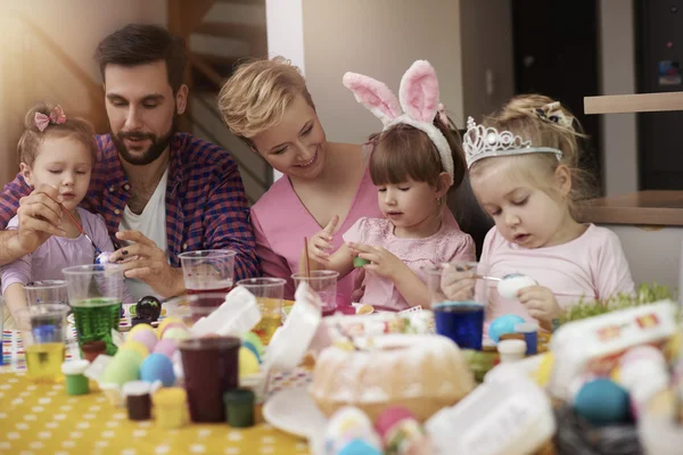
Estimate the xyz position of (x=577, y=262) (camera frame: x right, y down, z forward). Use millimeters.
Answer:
(544, 80, 1860)

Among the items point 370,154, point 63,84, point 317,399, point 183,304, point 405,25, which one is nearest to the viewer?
point 317,399

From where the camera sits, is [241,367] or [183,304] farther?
[183,304]

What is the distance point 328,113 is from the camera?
3182 millimetres

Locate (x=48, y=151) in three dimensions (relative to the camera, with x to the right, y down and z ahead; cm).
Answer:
(-89, -23, 246)

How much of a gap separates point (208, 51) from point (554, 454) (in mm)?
2763

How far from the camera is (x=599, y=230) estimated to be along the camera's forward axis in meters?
1.88

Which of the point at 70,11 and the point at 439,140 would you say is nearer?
the point at 439,140

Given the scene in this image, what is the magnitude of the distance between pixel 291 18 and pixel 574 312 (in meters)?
2.08

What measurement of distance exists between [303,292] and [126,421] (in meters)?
0.32

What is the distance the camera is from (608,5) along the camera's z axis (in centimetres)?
522

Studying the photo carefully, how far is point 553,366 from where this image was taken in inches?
37.2

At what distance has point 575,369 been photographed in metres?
0.88

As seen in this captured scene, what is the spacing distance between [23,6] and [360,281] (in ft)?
5.50

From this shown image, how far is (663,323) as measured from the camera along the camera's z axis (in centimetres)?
88

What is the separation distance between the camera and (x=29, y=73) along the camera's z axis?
9.89 ft

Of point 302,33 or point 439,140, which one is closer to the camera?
point 439,140

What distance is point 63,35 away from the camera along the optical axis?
304cm

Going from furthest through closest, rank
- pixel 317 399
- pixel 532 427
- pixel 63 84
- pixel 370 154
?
pixel 63 84, pixel 370 154, pixel 317 399, pixel 532 427

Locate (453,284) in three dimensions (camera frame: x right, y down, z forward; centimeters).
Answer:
(18, 9, 132)

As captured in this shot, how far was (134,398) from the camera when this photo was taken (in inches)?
43.4

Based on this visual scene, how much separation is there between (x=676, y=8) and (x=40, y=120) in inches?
157

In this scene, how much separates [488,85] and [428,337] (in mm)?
4014
